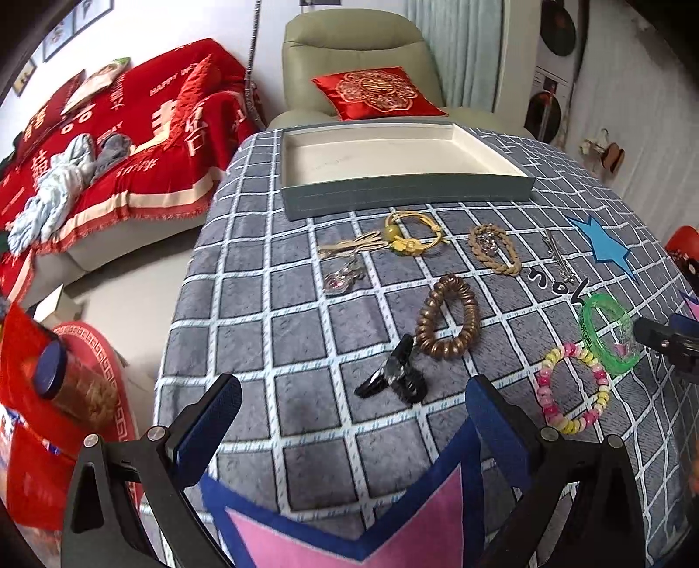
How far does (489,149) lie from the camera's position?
1.016 feet

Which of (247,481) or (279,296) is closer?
(247,481)

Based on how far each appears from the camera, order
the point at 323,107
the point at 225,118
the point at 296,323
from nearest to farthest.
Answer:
1. the point at 296,323
2. the point at 225,118
3. the point at 323,107

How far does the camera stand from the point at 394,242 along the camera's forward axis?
20.8 centimetres

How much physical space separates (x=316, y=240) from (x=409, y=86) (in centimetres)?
105.8

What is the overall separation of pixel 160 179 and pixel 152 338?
0.577 metres

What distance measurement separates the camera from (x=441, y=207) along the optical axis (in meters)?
0.249

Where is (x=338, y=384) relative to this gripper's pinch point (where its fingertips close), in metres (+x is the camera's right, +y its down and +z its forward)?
(-0.008, 0.013, 0.015)

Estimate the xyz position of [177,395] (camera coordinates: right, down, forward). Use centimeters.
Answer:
(-10.8, 5.9, 13.3)

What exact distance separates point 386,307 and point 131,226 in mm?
1103

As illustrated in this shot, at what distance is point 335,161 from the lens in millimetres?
315

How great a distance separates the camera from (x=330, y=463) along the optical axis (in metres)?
0.117

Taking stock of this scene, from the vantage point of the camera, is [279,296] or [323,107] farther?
[323,107]

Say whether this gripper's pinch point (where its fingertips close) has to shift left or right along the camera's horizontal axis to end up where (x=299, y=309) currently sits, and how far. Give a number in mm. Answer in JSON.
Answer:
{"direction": "left", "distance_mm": 36}

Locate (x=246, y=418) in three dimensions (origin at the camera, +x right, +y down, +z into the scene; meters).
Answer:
(-0.060, 0.067, 0.132)

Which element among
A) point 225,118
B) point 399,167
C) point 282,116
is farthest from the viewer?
point 282,116

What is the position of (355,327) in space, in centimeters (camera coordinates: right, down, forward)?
(0.2, 1.8, 16.7)

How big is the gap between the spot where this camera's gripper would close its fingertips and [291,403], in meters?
0.041

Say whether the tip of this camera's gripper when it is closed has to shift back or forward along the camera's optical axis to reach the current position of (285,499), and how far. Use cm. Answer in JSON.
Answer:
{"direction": "back", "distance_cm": 2.7}

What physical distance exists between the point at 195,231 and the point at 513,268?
1329 mm

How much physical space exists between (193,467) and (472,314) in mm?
163

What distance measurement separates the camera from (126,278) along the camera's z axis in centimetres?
96.1

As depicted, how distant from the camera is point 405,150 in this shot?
34.0 cm

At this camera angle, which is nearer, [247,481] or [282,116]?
[247,481]

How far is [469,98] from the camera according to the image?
973mm

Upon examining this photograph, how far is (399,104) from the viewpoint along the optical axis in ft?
2.575

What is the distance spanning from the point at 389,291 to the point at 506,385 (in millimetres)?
100
